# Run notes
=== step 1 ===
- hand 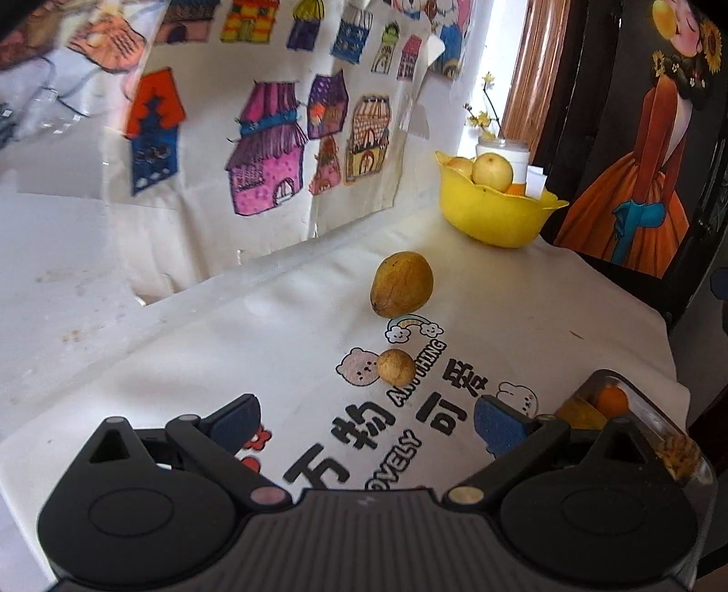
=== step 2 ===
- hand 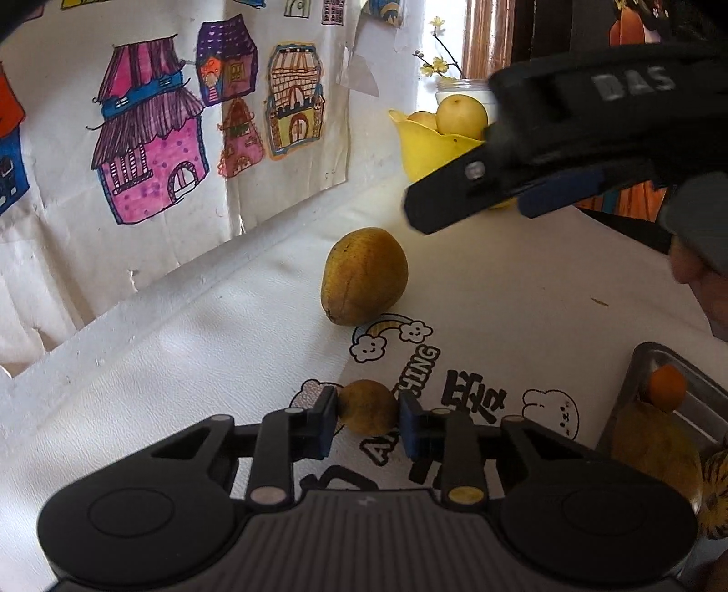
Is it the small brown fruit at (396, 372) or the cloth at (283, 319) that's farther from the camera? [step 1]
the cloth
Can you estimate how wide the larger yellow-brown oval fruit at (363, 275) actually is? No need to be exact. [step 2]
53 millimeters
